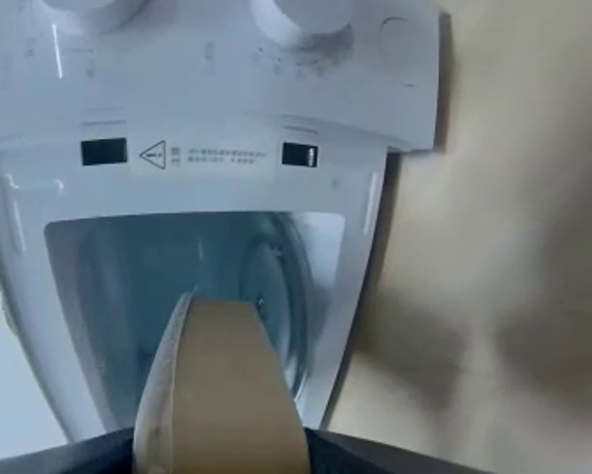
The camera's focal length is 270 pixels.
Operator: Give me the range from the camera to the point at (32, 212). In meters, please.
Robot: 0.092 m.
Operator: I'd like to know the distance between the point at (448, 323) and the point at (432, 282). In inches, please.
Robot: 1.2 in.
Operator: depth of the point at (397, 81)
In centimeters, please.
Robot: 14.1 cm.
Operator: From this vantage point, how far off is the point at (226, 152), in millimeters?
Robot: 135 mm.
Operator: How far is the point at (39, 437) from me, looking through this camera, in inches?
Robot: 23.3 in.
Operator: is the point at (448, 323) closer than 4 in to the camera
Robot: Nope.
